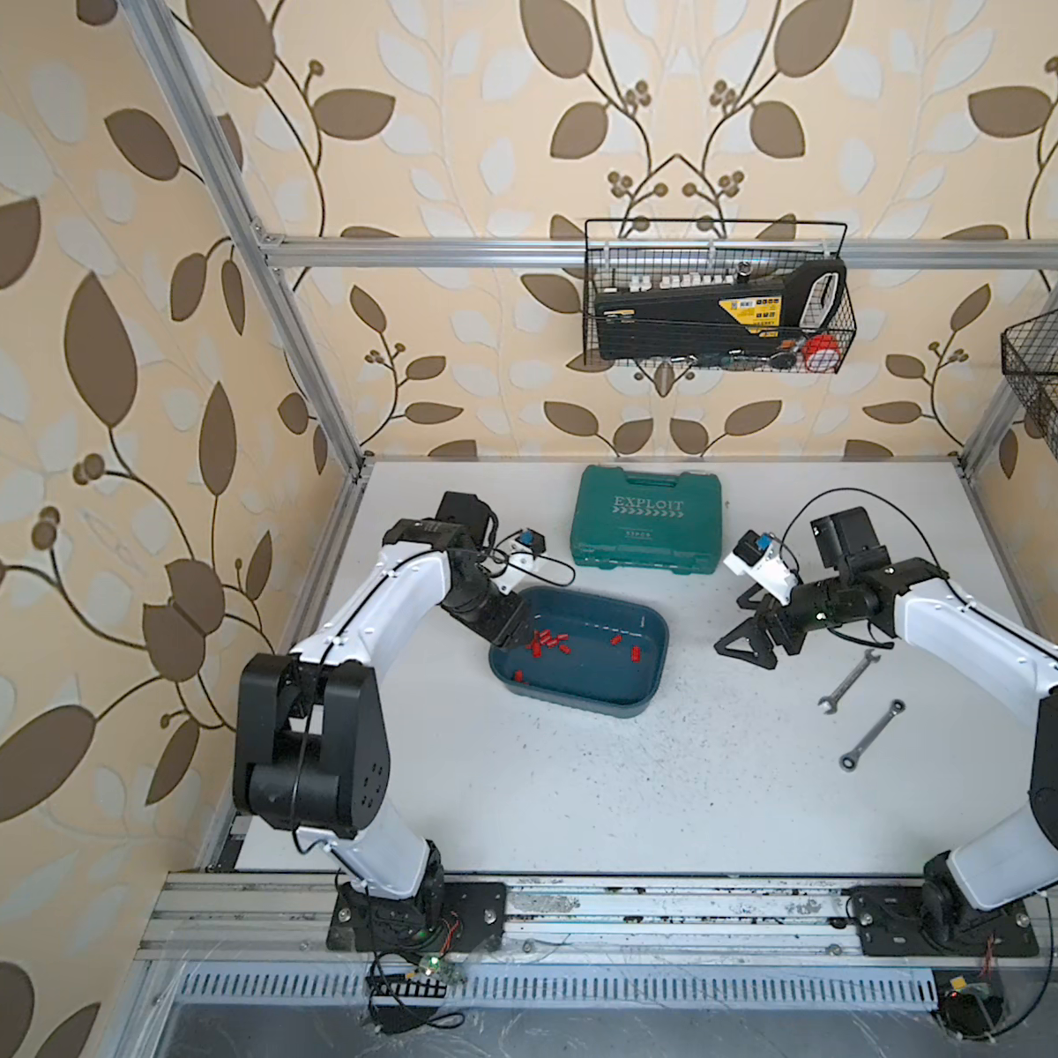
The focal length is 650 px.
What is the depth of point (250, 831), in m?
0.83
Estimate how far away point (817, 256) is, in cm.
91.6
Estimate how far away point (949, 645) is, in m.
0.58
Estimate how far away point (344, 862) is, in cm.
56.2
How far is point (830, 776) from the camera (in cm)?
87.0
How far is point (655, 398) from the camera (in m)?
1.16
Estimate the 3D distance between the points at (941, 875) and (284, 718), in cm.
65.0
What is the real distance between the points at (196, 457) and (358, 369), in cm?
34.8
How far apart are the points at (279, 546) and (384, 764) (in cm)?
63.8
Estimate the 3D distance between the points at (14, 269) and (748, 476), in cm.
100.1
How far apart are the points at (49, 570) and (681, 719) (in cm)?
73.3
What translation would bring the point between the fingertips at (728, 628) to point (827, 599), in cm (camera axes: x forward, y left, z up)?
-11.0, -9.6, 5.0
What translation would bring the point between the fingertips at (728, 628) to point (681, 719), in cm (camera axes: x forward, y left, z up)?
5.5, 5.8, -13.8
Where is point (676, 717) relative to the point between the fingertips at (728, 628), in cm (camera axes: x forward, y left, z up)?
5.7, 6.4, -13.4
